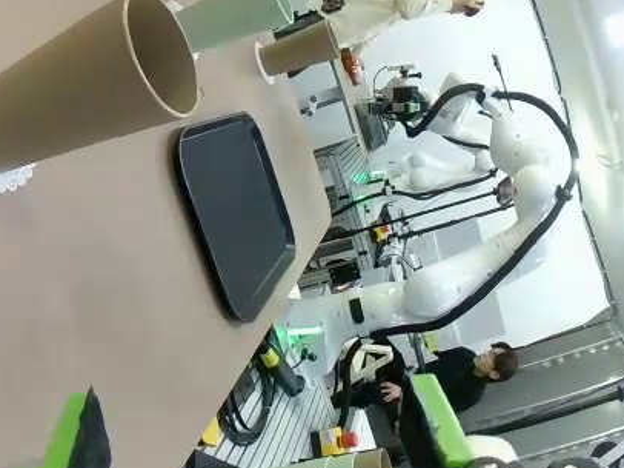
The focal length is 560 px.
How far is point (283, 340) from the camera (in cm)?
119.8
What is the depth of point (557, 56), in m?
3.70
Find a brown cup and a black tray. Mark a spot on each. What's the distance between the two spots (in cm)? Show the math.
Brown cup: at (117, 76), depth ≈ 29.9 cm
Black tray: at (226, 179), depth ≈ 78.7 cm
Difference in the image plane ≈ 4.8 cm
Depth difference = 78.7 - 29.9 = 48.8 cm
Total distance = sqrt(difference in the image plane^2 + depth difference^2) = sqrt(4.8^2 + 48.8^2) = 49.0 cm
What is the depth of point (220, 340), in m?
0.65
